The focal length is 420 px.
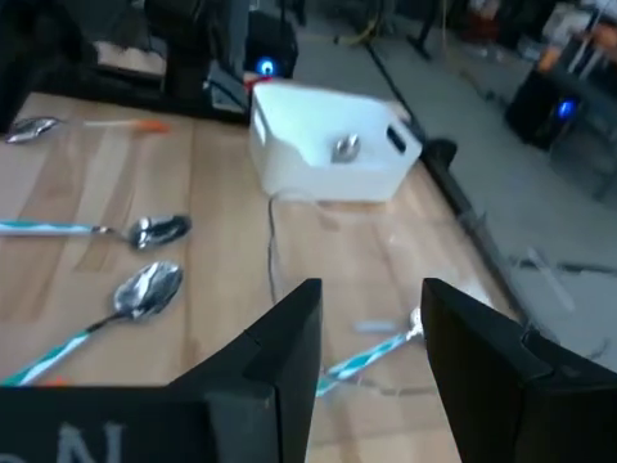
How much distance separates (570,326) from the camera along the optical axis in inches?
69.86

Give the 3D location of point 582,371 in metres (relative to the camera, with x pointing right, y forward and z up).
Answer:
(0.041, 0.060, -0.021)

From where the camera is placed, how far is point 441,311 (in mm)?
90

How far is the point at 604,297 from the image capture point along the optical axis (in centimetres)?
200.1

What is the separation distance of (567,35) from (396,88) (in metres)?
1.561

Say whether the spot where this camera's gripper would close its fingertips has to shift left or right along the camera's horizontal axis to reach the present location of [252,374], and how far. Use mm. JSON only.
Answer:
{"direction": "left", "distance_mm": 27}

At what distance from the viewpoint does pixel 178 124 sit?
559 mm

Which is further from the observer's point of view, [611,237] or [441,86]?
[441,86]

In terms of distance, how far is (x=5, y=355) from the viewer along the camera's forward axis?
293 mm

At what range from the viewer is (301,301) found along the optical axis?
89 mm

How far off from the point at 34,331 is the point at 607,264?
2715 mm

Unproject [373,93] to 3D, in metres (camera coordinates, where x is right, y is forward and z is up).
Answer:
(0.497, 3.146, 1.052)

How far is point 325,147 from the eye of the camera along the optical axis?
60.6cm

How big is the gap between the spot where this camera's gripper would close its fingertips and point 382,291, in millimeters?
329

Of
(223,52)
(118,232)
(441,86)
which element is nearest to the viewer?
(118,232)

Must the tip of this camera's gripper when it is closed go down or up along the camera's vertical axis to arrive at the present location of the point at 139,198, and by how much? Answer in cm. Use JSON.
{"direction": "up", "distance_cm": 5.1}

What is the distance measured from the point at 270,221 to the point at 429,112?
305.5cm

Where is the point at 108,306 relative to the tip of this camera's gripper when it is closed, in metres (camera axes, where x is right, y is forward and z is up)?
(-0.174, 0.230, -0.041)

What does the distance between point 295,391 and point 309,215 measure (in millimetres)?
425

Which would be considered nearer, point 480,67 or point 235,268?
point 235,268

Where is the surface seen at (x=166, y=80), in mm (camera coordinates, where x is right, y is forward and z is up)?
(-185, 562, 198)

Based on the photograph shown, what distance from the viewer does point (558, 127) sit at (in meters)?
3.161

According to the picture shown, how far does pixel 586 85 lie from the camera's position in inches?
120.86

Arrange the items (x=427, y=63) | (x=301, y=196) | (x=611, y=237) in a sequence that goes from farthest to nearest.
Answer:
1. (x=427, y=63)
2. (x=611, y=237)
3. (x=301, y=196)

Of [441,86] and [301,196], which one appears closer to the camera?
[301,196]

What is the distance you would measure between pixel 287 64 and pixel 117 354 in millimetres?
1793

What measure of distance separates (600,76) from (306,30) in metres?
2.511
